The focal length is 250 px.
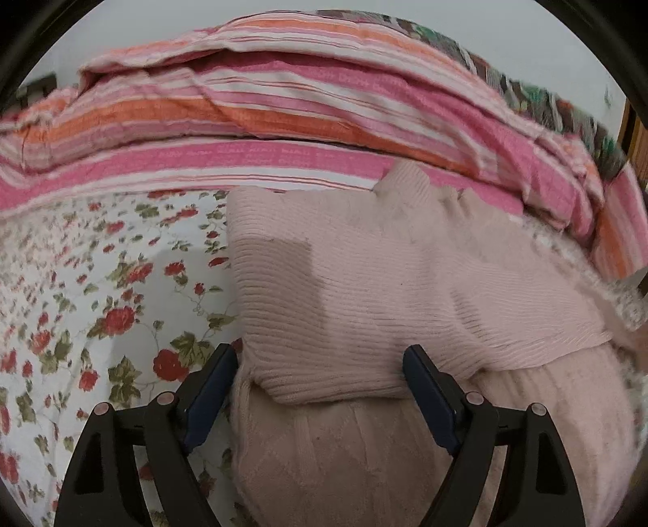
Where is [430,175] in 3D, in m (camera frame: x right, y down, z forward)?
(0.145, -0.140, 0.283)

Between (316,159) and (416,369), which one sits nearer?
(416,369)

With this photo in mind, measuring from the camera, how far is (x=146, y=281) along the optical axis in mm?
129

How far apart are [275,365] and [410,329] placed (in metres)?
0.071

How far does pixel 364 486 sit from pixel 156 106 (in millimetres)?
402

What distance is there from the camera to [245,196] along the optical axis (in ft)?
0.486

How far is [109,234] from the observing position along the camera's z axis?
153 millimetres

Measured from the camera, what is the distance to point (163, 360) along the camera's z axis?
0.099m

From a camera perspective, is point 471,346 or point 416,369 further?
point 471,346

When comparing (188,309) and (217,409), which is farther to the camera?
(188,309)

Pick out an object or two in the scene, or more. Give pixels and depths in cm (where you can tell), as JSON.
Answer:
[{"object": "pale pink knit sweater", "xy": [365, 283], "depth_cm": 14.2}, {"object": "floral bed sheet", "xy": [101, 303]}]

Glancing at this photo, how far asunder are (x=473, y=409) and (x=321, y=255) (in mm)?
114

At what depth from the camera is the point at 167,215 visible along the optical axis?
0.592ft

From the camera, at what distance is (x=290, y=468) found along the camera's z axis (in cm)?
7.6

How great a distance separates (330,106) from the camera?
0.235 meters

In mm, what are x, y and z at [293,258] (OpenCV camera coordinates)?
(-15, -13, 137)

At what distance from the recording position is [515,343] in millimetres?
122

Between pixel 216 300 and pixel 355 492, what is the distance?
11.9 centimetres
